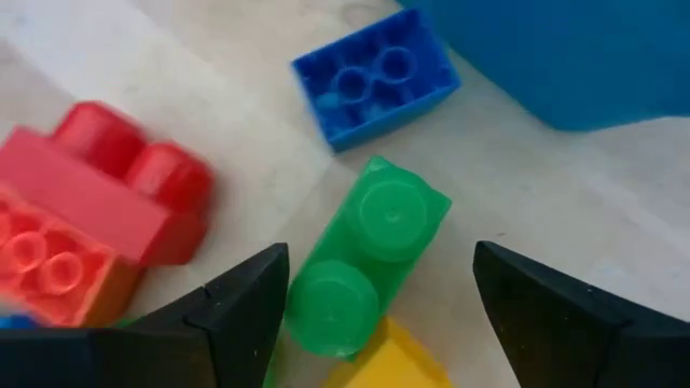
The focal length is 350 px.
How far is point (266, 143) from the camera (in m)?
0.15
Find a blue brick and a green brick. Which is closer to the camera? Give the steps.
Blue brick: pixel (380, 75), depth ~ 12.3 cm
Green brick: pixel (377, 236), depth ~ 10.0 cm
Comparison: 10.0 < 12.3
Answer: green brick
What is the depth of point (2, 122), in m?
0.16
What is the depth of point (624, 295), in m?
0.13
